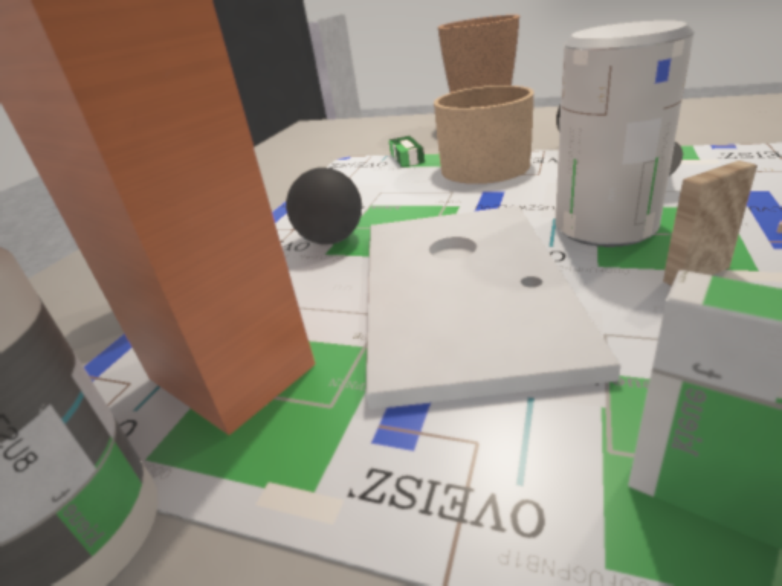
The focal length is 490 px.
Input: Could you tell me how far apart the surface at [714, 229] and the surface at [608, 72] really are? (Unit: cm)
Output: 9.9
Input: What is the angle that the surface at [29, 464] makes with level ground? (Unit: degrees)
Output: 90
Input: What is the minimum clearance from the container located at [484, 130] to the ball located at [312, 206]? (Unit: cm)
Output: 11.1
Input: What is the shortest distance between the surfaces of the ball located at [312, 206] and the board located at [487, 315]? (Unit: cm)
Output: 0.9
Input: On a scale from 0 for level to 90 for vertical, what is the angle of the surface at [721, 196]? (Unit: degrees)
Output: 90
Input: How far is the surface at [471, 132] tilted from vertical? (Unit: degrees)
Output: 1
